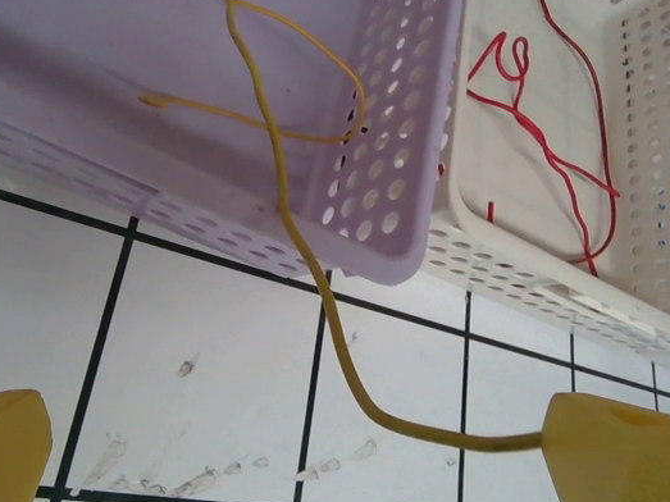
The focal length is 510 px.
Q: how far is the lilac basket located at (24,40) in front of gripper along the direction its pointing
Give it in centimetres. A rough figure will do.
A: 15cm or so.
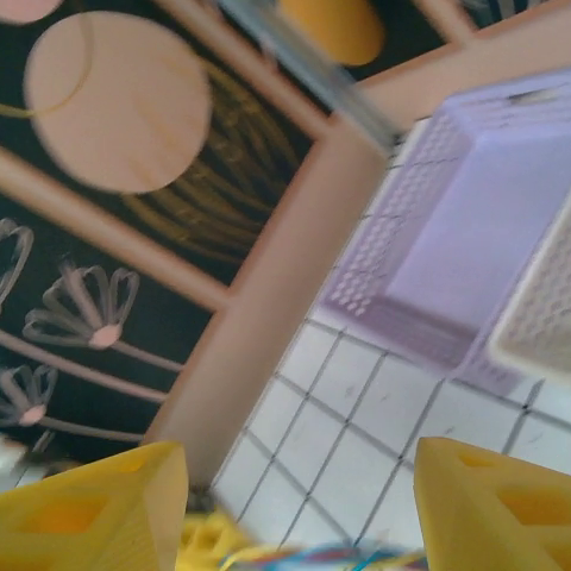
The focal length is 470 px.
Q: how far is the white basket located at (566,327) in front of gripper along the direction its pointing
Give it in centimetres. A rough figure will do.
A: 29cm or so.
